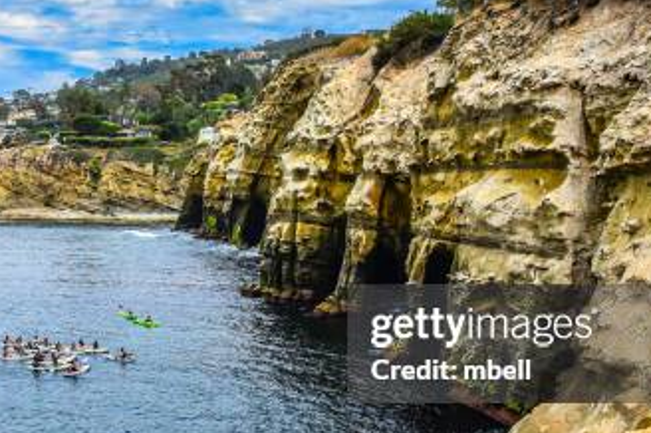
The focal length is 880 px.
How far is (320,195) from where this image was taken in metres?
73.7

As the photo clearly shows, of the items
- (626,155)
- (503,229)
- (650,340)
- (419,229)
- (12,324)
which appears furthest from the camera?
(12,324)

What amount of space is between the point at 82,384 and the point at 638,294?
101 feet

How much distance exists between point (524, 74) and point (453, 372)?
15.5 metres

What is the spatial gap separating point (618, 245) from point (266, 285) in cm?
4429

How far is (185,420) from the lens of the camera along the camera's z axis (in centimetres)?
4197

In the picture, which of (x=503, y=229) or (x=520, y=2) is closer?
(x=503, y=229)

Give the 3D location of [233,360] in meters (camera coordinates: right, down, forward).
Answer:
(-5.61, 8.71, 53.07)

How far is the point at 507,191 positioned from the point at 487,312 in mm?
6001

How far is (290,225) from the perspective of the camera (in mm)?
73206

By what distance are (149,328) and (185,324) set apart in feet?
8.83

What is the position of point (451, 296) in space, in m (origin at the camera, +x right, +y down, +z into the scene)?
(6.36, 4.10, 45.87)

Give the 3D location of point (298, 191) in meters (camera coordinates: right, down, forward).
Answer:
(-2.30, -2.08, 74.00)

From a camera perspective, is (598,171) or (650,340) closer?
(650,340)

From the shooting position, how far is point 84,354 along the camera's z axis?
54.6 meters

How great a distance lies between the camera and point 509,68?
49675 millimetres

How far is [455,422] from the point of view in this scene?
4106 centimetres

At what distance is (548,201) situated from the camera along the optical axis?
40173 mm

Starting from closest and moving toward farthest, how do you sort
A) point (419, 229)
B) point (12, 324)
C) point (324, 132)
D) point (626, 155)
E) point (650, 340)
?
point (650, 340), point (626, 155), point (419, 229), point (12, 324), point (324, 132)

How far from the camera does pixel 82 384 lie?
4847 cm

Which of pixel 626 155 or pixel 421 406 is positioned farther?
pixel 421 406

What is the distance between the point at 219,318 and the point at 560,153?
31994 millimetres

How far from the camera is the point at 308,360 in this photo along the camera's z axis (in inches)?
2077
